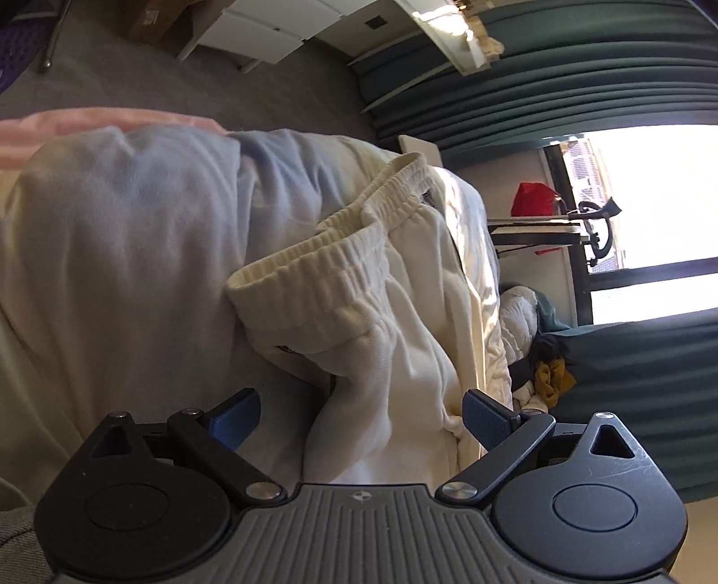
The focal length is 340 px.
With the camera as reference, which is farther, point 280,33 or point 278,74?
point 278,74

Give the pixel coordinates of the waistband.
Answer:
(332, 261)

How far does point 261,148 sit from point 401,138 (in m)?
1.065

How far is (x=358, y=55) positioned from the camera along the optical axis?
167.9 cm

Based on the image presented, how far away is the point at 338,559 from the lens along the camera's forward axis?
0.149 feet

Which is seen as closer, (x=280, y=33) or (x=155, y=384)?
(x=155, y=384)

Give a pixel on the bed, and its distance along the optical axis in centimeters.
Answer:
(112, 252), 10.0 centimeters

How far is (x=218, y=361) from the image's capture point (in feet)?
0.466

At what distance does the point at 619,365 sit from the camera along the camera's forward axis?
4.819 ft

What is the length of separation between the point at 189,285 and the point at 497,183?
1.996 meters

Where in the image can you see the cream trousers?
(404, 359)

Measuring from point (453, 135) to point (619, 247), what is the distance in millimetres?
1195

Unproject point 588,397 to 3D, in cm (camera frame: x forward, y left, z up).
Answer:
(166.9, -137.7, -50.0)

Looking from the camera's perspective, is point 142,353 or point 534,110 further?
point 534,110

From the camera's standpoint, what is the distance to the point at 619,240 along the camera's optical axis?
1.559 meters

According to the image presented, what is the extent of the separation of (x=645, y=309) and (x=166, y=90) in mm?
2598

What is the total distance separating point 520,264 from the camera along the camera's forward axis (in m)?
1.790

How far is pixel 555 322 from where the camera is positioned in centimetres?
151.0

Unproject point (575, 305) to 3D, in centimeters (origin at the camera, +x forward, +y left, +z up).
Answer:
(170.1, -125.8, 5.1)

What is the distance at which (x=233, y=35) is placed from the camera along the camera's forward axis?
0.797m
